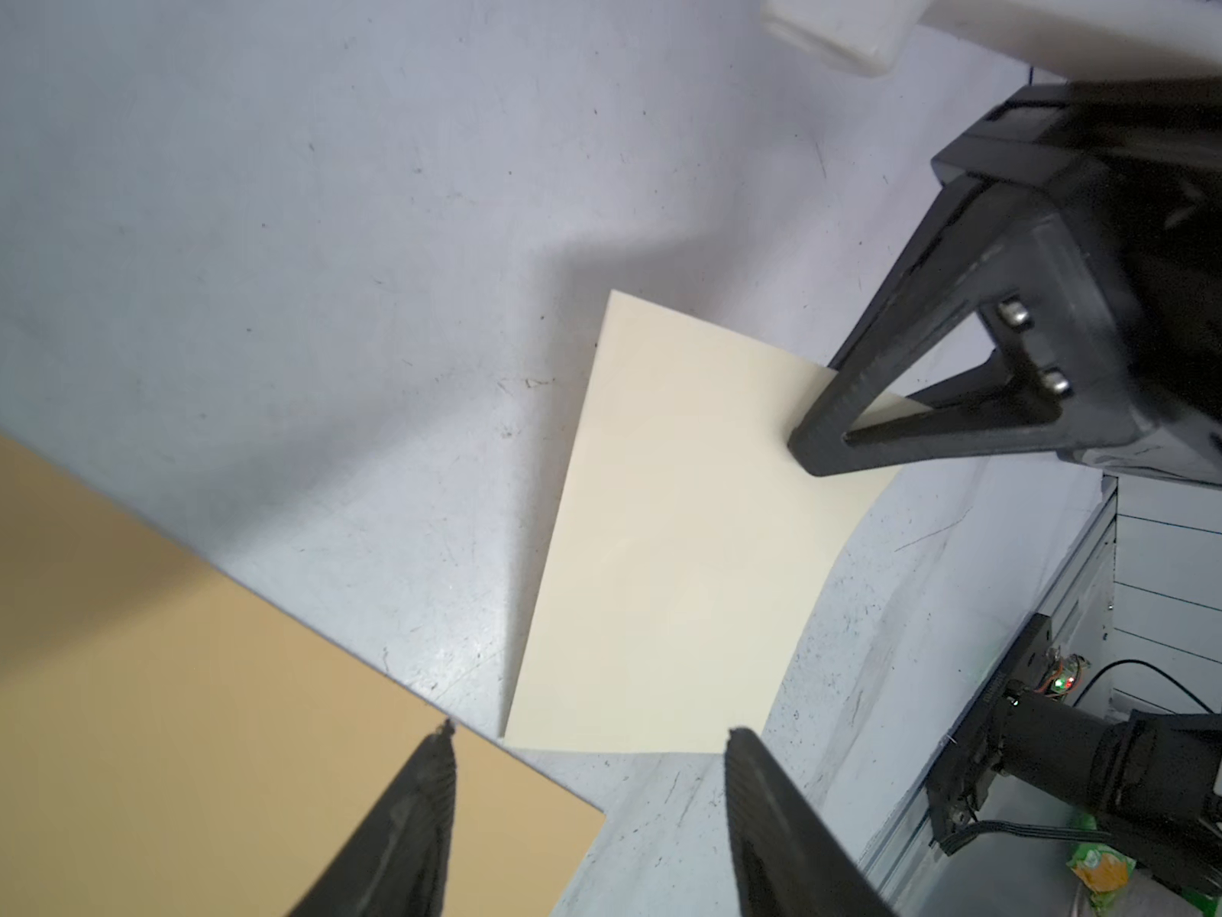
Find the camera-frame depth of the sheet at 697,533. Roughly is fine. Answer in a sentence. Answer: The sheet at 697,533 appears at a camera distance of 7 in.
